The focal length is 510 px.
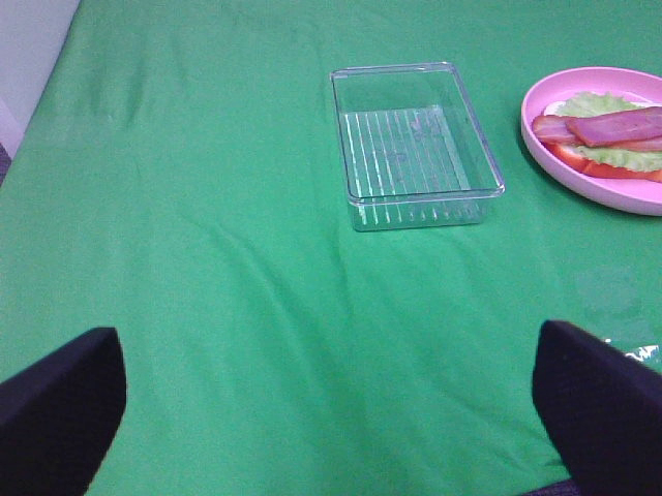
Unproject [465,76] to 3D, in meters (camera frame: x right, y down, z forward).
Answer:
(0.164, -0.179, 0.617)

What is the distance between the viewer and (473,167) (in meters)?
0.49

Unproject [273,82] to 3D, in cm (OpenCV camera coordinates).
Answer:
(-6.6, -17.1, 61.1)

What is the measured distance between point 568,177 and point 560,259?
84 millimetres

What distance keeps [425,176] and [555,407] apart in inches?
16.01

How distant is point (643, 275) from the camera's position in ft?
1.42

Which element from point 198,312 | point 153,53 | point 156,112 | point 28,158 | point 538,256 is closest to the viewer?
point 198,312

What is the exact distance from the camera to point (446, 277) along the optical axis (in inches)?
16.95

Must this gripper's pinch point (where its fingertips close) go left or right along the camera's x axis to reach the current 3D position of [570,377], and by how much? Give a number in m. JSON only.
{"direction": "right", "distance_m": 0.050}

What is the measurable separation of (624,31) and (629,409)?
2.428 feet

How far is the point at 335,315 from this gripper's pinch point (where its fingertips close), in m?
0.29

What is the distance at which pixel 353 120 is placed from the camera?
563mm

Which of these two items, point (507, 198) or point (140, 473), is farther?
point (507, 198)

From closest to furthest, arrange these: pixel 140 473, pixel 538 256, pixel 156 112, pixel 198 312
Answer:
pixel 140 473 → pixel 198 312 → pixel 538 256 → pixel 156 112

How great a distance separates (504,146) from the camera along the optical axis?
53.7 cm

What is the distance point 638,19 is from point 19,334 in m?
0.81

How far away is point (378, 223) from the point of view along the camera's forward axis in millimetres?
459

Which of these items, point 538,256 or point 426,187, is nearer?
point 538,256

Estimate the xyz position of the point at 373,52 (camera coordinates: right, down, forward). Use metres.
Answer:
(0.057, -0.221, 0.654)

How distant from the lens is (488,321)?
0.40 metres

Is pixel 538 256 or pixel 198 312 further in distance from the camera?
pixel 538 256

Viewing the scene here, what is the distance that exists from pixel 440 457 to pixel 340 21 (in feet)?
1.87

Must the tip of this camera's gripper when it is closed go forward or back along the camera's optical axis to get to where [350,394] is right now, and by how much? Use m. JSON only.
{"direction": "forward", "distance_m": 0.245}

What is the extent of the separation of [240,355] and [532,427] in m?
0.21

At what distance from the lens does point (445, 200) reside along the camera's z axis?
1.446 feet

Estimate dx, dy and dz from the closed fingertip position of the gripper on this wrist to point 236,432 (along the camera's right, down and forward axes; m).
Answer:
(-0.063, 0.109, 0.229)

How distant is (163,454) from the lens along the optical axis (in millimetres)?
341
